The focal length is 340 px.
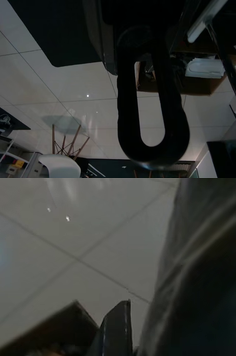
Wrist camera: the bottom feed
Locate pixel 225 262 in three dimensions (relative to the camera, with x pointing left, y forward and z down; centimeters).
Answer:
(-2.1, 6.3, -0.1)

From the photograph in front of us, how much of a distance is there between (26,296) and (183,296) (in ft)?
3.467

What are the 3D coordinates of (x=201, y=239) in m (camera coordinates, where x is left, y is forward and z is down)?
(-0.017, 0.067, -0.005)

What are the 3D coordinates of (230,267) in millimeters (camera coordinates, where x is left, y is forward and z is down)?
(-22, 63, 0)

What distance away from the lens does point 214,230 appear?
0.210 ft

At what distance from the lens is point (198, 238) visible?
0.222 feet

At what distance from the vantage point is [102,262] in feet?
3.659

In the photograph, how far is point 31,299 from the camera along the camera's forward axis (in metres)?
1.060

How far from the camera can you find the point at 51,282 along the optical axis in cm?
109.4

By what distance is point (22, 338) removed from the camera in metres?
0.776

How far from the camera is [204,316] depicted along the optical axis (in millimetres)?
69

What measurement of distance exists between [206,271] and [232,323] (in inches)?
0.52

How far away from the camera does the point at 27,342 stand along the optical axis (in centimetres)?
78.5

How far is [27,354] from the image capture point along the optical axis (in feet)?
2.601
